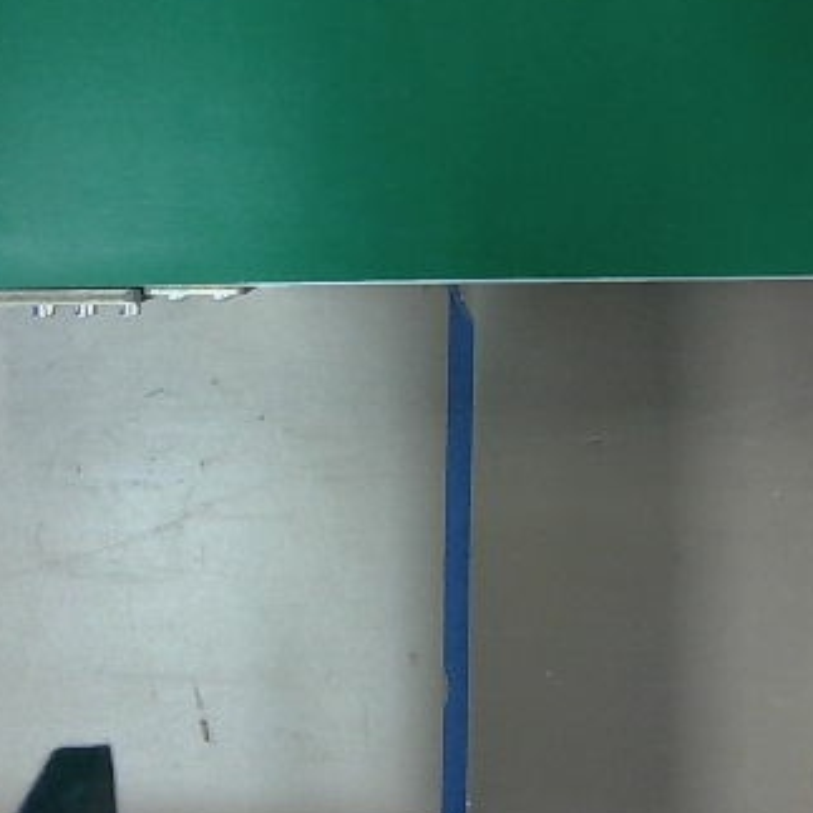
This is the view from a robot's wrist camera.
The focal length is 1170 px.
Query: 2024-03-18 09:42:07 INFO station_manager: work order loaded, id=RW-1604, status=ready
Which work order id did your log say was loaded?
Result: The loaded work order id is RW-1604.
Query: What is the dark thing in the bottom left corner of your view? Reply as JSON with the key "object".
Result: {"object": "a black piece with a slanted side, possibly a gripper finger"}
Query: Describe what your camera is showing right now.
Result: A flat green surface fills the top of the view, with a scuffed grey surface below it that has a blue strip running down it and a dark shape at the bottom left edge.
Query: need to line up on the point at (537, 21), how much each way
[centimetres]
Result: right by 3.2 centimetres, up by 13.7 centimetres
